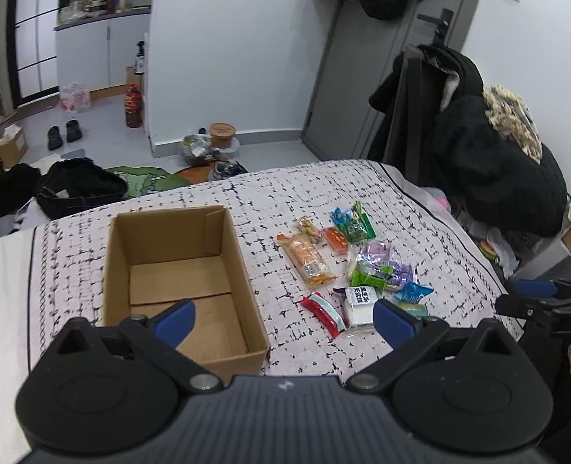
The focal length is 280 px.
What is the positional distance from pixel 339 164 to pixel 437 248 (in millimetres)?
303

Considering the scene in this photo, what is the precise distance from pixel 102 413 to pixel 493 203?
2.290 feet

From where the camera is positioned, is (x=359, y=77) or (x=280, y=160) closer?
(x=359, y=77)

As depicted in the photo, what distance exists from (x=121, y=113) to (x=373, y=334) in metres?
2.07

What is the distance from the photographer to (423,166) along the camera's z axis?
581 mm

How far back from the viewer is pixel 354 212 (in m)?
0.50

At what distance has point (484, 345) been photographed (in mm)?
68

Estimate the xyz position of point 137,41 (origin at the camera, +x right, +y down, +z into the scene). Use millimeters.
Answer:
(-1215, -1573, 1615)

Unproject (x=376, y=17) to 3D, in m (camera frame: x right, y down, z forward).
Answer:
(0.403, -0.958, 0.896)

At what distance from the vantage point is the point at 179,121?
4.277ft

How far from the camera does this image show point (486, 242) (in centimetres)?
57.3

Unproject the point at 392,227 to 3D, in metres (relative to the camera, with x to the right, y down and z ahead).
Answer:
(0.214, -0.010, 0.525)

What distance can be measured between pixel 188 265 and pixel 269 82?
4.309 ft

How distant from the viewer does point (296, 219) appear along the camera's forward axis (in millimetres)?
499

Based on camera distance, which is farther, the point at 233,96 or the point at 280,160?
the point at 280,160

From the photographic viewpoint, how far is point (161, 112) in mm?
1217

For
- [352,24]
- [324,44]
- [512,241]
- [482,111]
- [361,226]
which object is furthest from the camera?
[324,44]

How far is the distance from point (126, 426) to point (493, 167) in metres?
0.70

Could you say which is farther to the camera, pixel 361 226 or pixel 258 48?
pixel 258 48

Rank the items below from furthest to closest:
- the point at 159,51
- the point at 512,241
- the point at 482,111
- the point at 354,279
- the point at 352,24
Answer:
the point at 352,24, the point at 159,51, the point at 512,241, the point at 482,111, the point at 354,279

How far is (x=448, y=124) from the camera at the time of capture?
0.54 m

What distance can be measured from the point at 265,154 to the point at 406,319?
1.53 meters

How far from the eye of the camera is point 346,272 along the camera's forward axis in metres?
0.43
